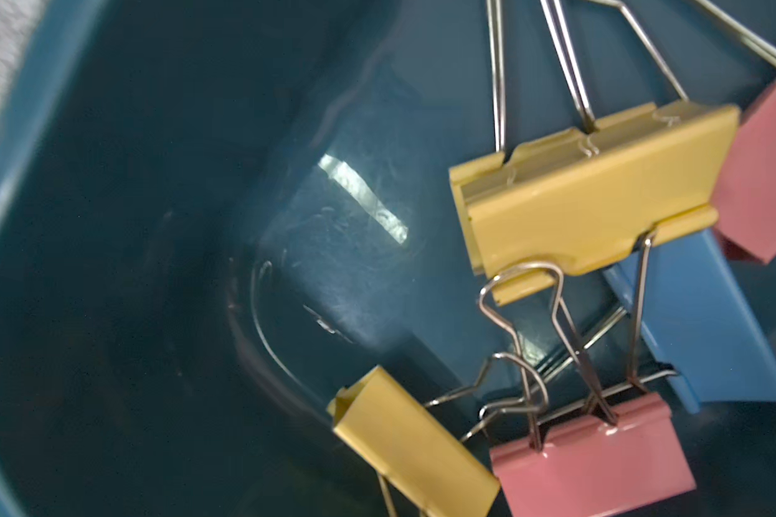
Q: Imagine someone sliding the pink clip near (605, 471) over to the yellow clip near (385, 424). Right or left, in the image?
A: left
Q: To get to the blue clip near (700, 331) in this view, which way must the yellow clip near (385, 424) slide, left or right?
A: right
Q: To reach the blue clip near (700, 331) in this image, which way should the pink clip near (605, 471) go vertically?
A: up
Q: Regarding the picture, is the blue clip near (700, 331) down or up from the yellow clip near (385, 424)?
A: up
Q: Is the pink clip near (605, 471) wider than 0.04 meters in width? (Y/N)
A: N.
